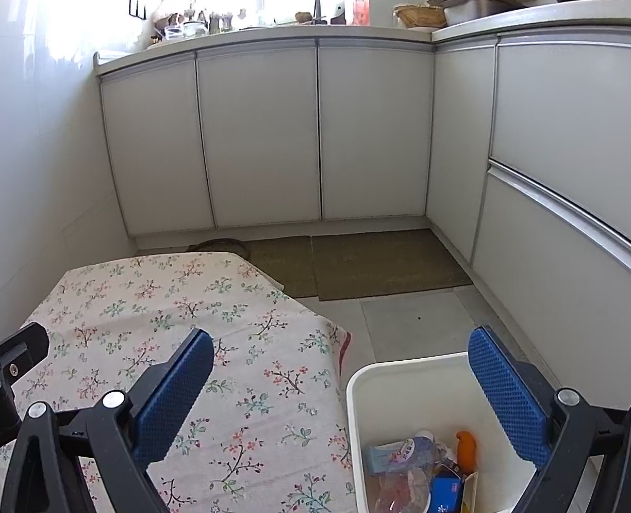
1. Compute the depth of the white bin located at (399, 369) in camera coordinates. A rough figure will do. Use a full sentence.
The distance between the camera and the white bin located at (399, 369) comes out to 371 mm.
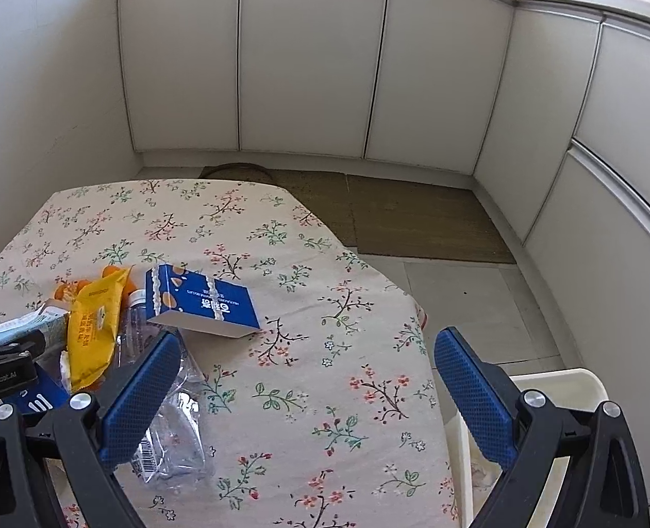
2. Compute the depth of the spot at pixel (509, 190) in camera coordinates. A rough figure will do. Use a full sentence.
The distance between the camera and the spot at pixel (509, 190) comes out to 799 mm.
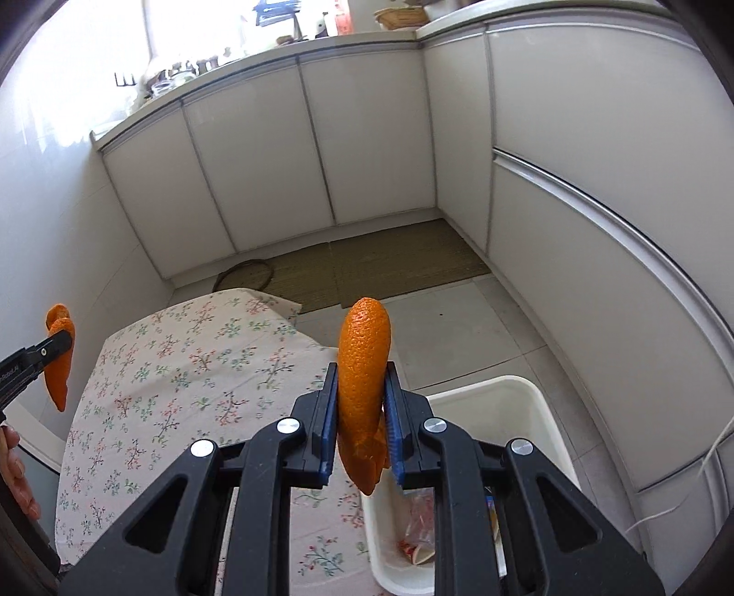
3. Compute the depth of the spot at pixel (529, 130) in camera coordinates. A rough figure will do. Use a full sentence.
The distance between the camera and the spot at pixel (529, 130) comes out to 398 mm.
